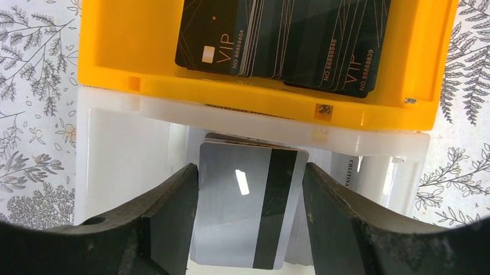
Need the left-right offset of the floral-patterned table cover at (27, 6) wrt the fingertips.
Best guess: 19.6 centimetres to the left.
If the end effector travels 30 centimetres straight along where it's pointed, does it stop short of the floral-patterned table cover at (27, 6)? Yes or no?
no
